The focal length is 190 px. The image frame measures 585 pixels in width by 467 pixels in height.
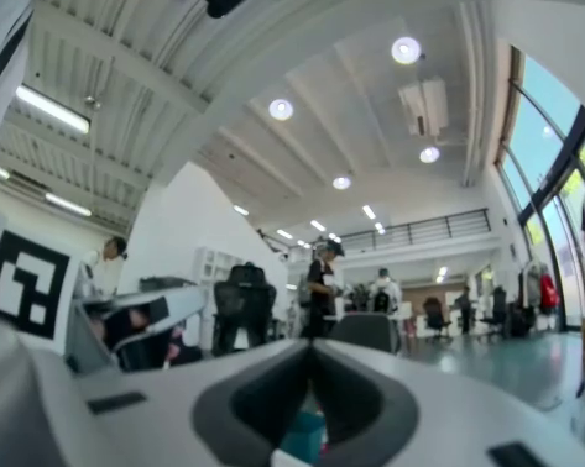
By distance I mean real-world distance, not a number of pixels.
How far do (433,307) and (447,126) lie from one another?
478.6 cm

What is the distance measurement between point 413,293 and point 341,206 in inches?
162.24

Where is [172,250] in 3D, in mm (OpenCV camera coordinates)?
(-2144, 265, 3038)

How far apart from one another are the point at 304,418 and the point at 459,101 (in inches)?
244.30

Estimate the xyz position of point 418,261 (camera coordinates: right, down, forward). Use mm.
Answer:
(3732, 783, 4723)

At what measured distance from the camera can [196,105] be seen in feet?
4.785

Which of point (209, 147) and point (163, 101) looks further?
point (209, 147)

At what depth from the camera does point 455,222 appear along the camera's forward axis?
13.899 ft

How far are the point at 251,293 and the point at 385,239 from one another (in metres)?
5.335

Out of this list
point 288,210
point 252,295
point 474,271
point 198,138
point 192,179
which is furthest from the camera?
point 288,210

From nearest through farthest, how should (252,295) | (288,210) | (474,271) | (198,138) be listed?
(252,295)
(198,138)
(474,271)
(288,210)

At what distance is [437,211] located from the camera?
4.630m

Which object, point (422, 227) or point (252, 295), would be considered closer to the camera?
point (252, 295)

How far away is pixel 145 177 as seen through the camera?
2603 millimetres

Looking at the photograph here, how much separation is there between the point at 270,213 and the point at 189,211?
542.3cm

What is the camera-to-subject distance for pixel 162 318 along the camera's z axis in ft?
0.432

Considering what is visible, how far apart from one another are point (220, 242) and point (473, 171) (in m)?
7.070

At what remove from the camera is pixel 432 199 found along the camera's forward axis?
4.807 meters

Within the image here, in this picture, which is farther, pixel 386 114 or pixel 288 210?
pixel 288 210

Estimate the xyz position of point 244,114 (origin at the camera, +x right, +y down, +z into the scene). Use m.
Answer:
(-1.480, -3.563, 5.064)

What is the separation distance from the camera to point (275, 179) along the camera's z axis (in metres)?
7.416

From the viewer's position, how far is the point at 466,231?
156.78 inches

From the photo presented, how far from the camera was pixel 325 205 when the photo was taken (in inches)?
282.66
